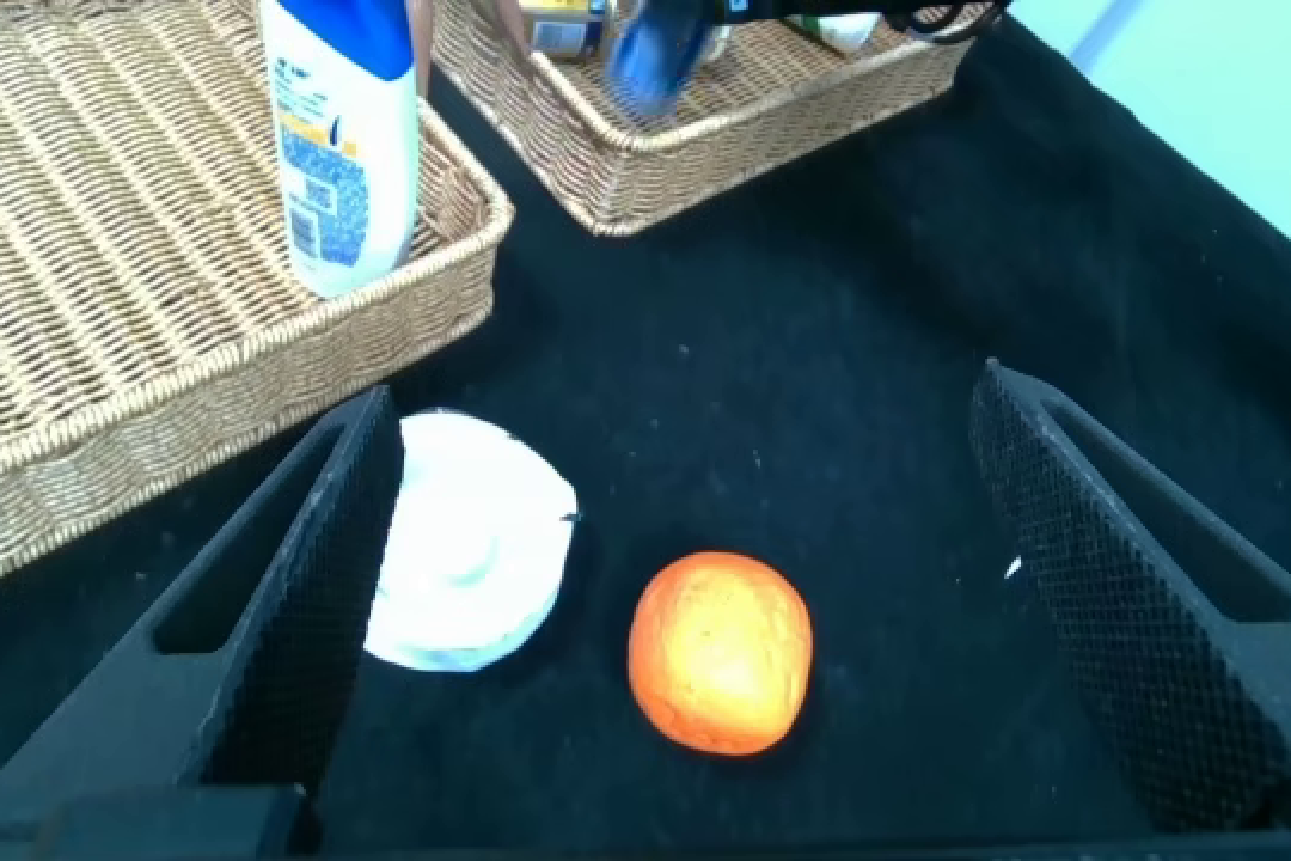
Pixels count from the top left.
### From this camera angle, which side of the white lid should you avoid searching to find the orange near <720, 637>: left or right?
Left.

### Looking through the back of a transparency of this image, is the orange near <720, 637> on the right or left of the white lid?
Left.

